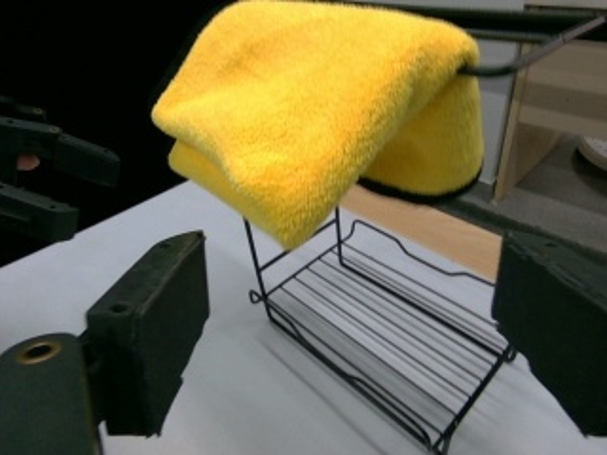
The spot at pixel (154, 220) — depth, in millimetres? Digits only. 575
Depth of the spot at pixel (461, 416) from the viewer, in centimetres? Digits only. 27.6
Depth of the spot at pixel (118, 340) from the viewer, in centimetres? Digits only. 6.6
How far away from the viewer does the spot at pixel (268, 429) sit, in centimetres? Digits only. 32.3
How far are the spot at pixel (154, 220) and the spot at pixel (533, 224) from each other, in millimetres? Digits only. 1327
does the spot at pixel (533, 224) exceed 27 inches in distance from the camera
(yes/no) Yes.
